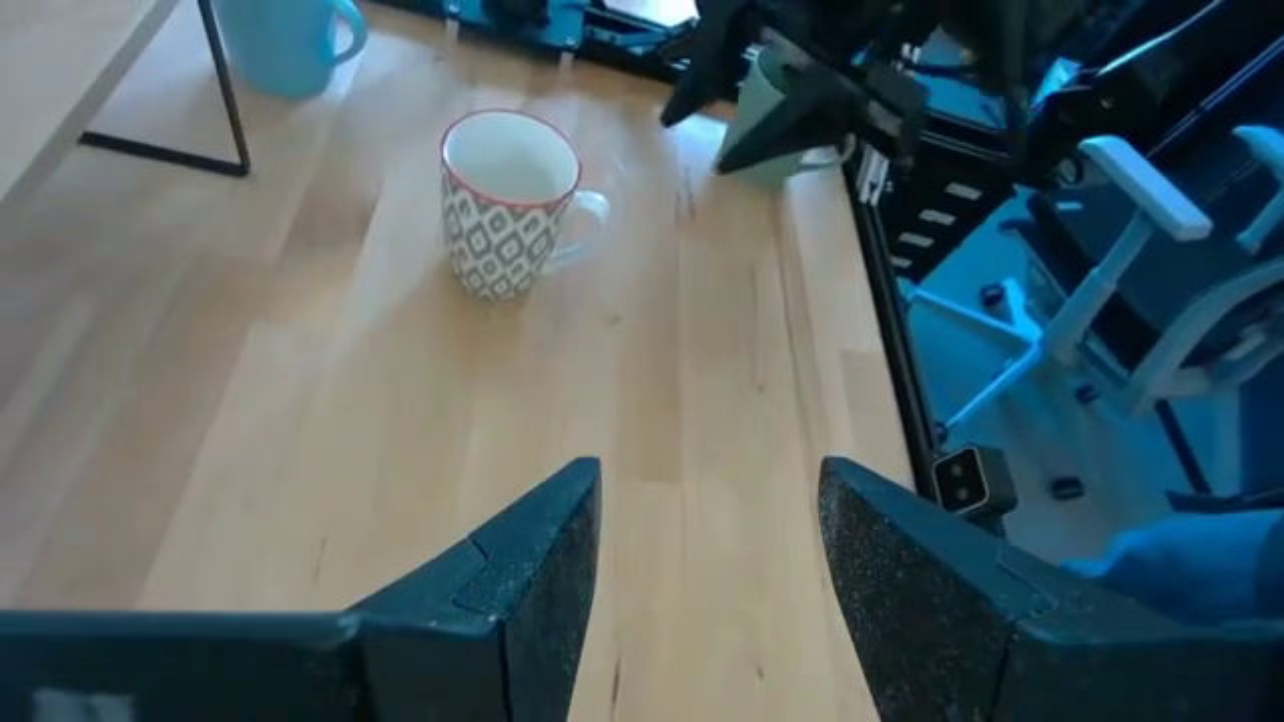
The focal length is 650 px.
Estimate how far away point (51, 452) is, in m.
0.33
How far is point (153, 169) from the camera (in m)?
0.44
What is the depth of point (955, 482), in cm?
46.7
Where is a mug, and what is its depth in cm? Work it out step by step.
Pixel: (510, 159)
Endpoints: (445, 236), (575, 153)
Size in pixels = √((575 - 445)² + (236 - 153)²) = 154 px
Actual size ≈ 10.0 cm
Distance from the camera = focal length × actual size / size in pixels = 650 × 10.0 / 154 = 42.2 cm
